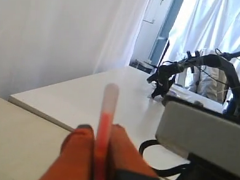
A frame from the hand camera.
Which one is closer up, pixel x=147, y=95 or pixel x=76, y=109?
Pixel x=76, y=109
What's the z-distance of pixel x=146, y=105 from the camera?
1.55 m
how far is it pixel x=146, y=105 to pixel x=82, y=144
1.46 m
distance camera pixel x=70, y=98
1.25 m
